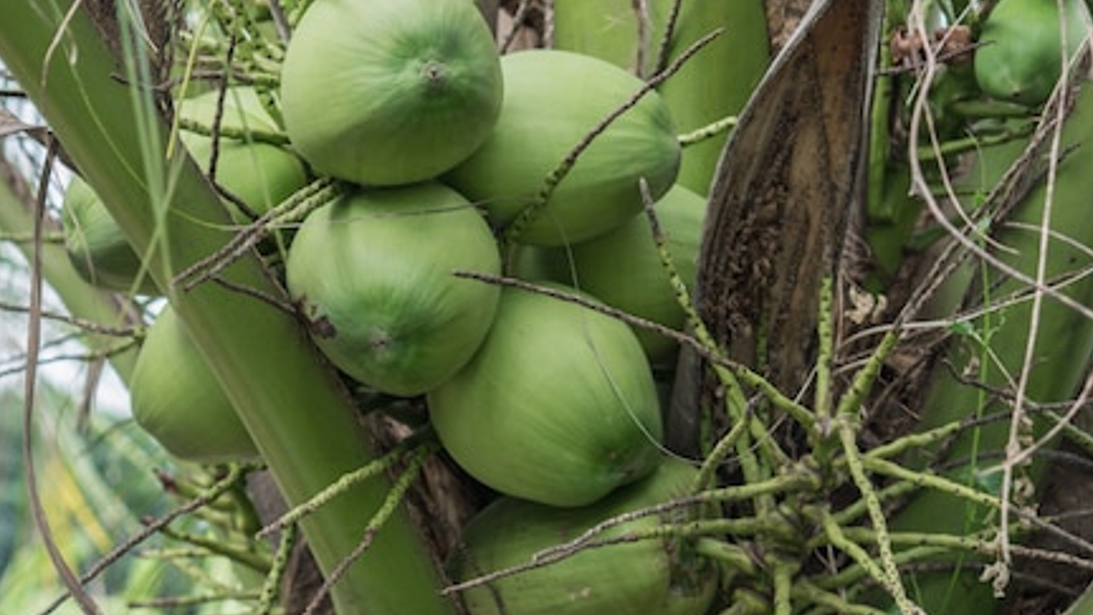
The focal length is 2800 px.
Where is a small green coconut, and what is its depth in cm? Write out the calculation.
Location: (588, 575)
Edges: (461, 593), (707, 560)
Size in the image = √((707 − 461)² + (593 − 560)²) = 248 px
Actual size ≈ 19.2 cm
Distance from the camera = focal length × actual size ÷ size in the image = 2800 × 19.2 ÷ 248 = 216.8 cm
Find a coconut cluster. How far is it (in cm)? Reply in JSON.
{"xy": [446, 292], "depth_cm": 204.6}
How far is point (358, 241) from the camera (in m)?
2.073
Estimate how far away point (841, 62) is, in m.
2.162
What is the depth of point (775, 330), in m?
2.262
